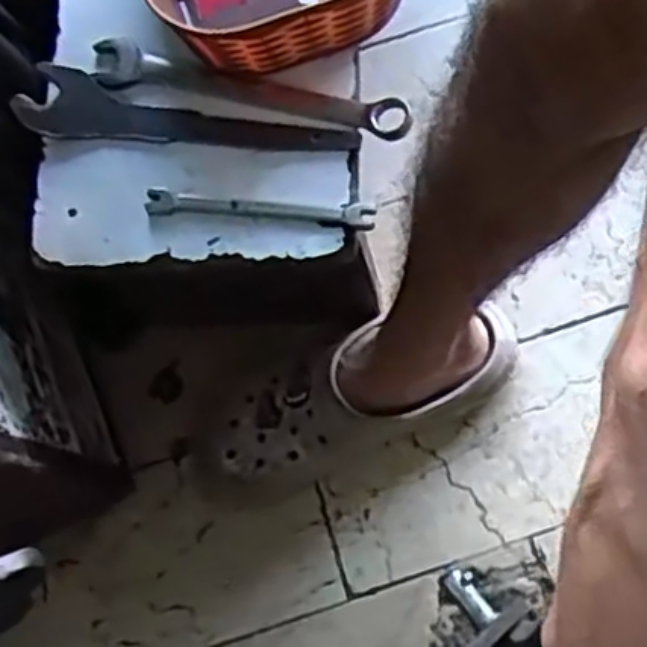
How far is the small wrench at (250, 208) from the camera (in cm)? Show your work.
Opposite edges: (147, 201), (373, 217)
Physical size across the view ≈ 13.4 cm
Apparent size = sqrt((373 - 147)^2 + (217 - 201)^2) = 227 px
Focal length ≈ 900 px
Depth = focal length * physical size / apparent size = 900 * 13.4 / 227 = 53.1 cm
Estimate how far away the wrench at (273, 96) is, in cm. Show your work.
Opposite edges: (94, 59), (412, 118)
Physical size across the view ≈ 20.0 cm
Apparent size = sqrt((412 - 94)^2 + (118 - 59)^2) = 323 px
Depth = focal length * physical size / apparent size = 900 * 20.0 / 323 = 55.7 cm
